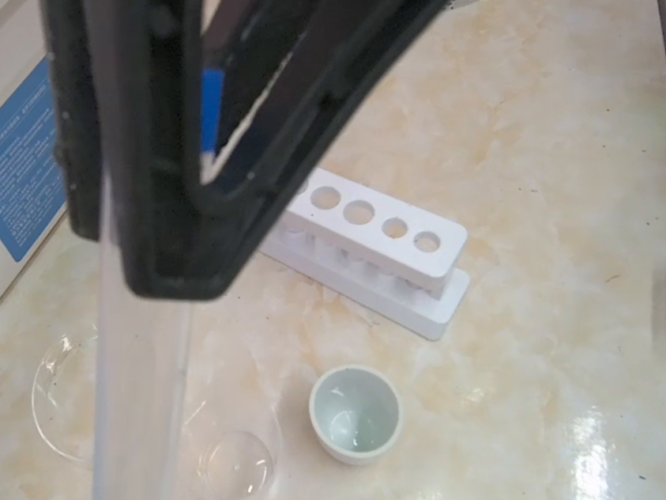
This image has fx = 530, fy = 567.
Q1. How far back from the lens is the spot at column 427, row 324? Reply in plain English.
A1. The camera's distance to the spot at column 427, row 324 comes out to 33.2 centimeters.

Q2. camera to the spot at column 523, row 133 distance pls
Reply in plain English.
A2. The camera is separated from the spot at column 523, row 133 by 43.2 centimeters.

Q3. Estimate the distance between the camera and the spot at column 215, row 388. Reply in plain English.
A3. The camera depth at the spot at column 215, row 388 is 31.4 centimeters.

